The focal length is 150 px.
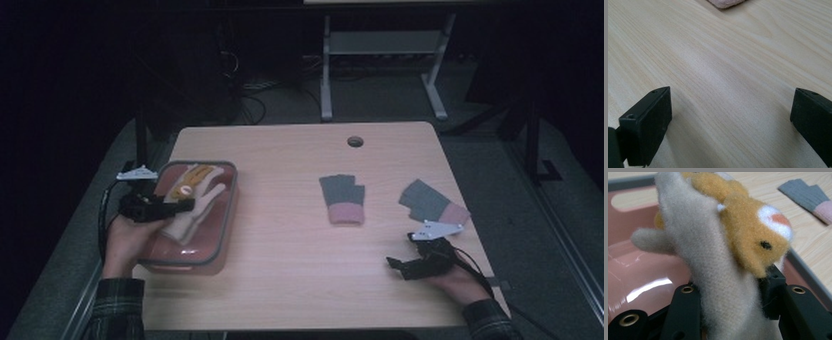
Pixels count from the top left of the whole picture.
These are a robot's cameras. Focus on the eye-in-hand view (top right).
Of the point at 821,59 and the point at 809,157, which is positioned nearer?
the point at 809,157

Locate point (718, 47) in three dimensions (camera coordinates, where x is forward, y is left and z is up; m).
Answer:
(0.132, 0.002, 0.032)

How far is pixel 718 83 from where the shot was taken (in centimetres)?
11.5

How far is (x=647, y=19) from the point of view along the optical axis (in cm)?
14.8

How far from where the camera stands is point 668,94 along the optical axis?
82mm

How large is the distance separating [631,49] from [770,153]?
0.134 m

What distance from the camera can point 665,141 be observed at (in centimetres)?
9.5

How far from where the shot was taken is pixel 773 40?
0.137 meters

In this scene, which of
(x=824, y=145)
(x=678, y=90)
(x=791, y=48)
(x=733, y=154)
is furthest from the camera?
(x=791, y=48)

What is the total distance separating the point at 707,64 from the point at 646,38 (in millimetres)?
64

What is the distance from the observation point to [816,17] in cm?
15.5

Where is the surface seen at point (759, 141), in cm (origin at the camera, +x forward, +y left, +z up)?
(9.6, -2.5, -3.6)

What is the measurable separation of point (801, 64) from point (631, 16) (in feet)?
0.545

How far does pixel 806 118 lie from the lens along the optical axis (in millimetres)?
78

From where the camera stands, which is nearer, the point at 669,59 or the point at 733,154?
the point at 733,154

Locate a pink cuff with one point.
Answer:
[725,2]

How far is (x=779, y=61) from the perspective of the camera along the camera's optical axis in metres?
0.126

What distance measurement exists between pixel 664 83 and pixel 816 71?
119 mm
